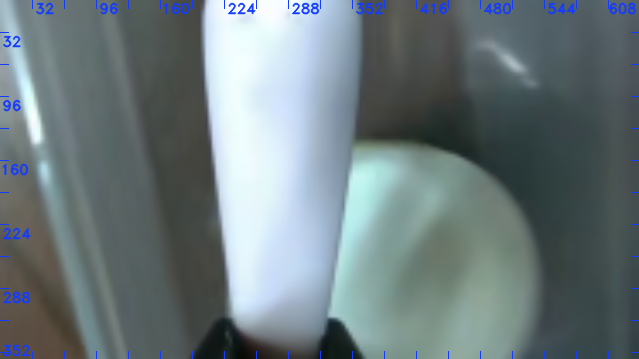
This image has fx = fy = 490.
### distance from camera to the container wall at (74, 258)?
Somewhere near 0.224 meters.

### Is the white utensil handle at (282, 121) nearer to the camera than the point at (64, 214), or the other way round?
Closer: the white utensil handle at (282, 121)

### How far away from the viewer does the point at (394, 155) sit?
The point at (394, 155) sits about 0.186 meters away.

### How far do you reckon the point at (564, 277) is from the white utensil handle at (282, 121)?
Roughly 0.265 meters in a straight line.

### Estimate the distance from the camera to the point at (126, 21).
Looks like 0.211 meters.

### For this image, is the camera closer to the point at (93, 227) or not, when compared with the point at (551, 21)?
yes

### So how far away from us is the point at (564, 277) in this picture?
Roughly 0.287 meters.

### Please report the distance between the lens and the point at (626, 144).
0.281 meters.

